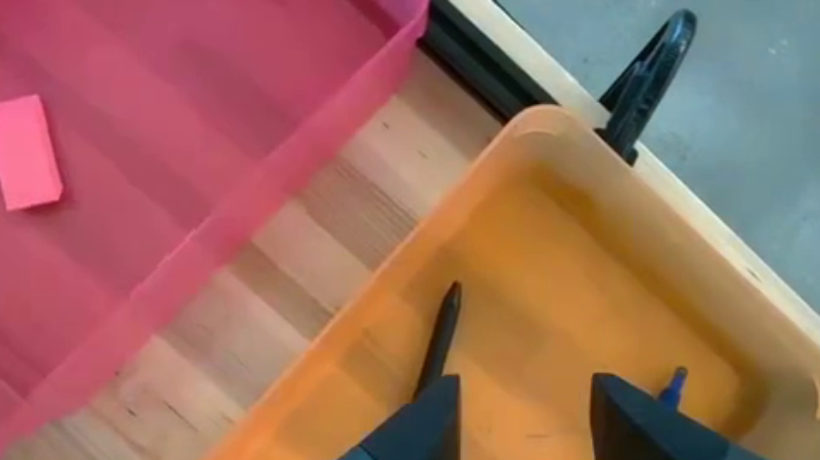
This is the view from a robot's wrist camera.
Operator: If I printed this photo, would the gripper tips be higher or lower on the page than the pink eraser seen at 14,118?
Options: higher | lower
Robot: lower
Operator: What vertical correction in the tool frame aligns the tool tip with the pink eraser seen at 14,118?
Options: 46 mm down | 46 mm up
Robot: 46 mm up
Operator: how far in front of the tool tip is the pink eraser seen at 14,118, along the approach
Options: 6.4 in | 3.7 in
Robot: 6.4 in
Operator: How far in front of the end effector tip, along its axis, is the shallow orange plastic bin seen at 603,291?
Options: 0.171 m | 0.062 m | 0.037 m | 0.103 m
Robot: 0.171 m
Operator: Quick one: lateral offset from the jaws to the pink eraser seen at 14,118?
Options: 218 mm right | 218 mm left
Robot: 218 mm left
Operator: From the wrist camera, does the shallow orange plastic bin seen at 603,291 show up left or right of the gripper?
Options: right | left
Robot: right
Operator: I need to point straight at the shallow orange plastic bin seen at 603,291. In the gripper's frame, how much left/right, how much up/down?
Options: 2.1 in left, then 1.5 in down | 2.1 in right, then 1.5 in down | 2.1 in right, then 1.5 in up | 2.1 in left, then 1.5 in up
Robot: 2.1 in right, then 1.5 in down
